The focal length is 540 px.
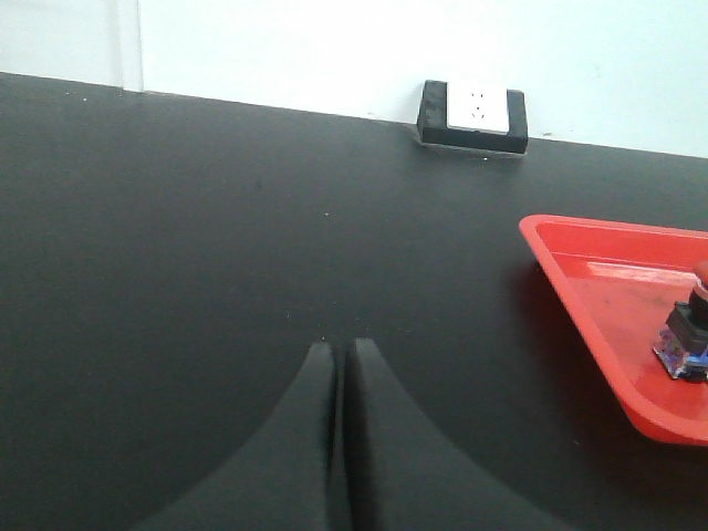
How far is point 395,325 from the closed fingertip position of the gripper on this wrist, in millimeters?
273

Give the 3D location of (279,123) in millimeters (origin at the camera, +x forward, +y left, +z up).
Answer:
(768, 88, 164)

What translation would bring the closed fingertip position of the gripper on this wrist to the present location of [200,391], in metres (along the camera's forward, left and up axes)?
(0.194, 0.081, -0.056)

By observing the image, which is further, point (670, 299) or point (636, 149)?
point (636, 149)

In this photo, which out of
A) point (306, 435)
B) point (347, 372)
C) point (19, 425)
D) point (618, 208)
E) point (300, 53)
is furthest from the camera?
point (300, 53)

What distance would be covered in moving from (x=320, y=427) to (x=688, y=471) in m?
0.309

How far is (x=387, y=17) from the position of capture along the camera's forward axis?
30.56 inches

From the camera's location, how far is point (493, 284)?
1.487 ft

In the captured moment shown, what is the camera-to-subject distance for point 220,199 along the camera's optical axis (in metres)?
0.536

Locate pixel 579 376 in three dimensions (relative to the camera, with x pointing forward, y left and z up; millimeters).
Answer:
(362, -155, -89)

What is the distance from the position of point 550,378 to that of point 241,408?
0.197 metres

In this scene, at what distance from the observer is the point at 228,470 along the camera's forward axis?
71 mm

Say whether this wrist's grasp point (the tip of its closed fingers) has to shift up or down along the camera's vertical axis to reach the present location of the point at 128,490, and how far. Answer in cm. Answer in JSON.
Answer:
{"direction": "down", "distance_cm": 8.6}

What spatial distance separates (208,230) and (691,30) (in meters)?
0.732

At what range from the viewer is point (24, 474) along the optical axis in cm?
25.8

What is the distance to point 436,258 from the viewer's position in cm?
48.2

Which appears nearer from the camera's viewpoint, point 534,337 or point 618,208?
point 534,337

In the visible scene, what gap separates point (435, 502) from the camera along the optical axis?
6.3 cm

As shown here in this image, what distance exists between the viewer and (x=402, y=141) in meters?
0.764

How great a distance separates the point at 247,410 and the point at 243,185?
31.1cm

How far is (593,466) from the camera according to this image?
0.983ft

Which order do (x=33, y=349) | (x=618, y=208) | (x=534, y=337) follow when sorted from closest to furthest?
(x=33, y=349)
(x=534, y=337)
(x=618, y=208)

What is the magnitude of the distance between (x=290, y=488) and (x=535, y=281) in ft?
1.417

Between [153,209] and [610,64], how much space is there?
672 mm

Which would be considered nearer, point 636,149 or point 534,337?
point 534,337

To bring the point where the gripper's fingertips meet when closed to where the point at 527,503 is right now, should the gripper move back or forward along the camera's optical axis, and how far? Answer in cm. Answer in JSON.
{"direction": "back", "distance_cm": 5.7}

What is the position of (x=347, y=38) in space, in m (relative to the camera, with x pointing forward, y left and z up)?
(0.791, -0.008, 0.291)
